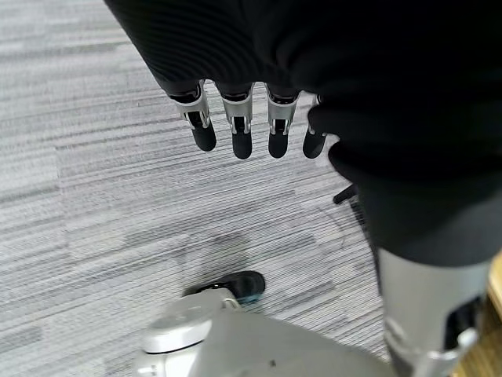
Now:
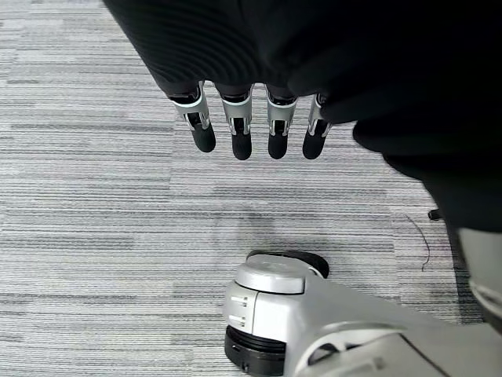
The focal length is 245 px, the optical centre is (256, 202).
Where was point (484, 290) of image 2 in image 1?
moved
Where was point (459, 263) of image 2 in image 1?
[368, 233]
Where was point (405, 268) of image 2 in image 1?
[328, 253]
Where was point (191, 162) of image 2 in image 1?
[91, 218]
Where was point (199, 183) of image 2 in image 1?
[107, 237]
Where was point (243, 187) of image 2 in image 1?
[158, 226]
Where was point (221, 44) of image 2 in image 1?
on the gripper
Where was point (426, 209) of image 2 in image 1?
[330, 196]
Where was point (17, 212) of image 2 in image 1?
out of view
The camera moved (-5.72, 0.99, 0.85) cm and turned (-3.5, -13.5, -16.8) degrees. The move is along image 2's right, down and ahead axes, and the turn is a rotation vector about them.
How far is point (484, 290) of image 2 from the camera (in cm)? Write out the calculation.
In image 1: it moved, so can't triangulate
Depth ≈ 10.2 cm
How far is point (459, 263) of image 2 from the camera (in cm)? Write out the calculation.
In image 1: (368, 233)
Lens distortion: small
Corrected for the turn = (368, 233) rotated by (3.5, 13.5, 16.8) degrees = (431, 266)
Disparity in x = 431 - 459 = -28 px
Pixels from centre = 431 - 256 = 175 px
Depth = (focal length · move right - pixels from centre · move ahead) / disparity = (245 · (-5.72) - 175 · 0.85) / (-28) = (-1401.4 - 148.75) / (-28) = -1550.15 / (-28) = 55.4 cm
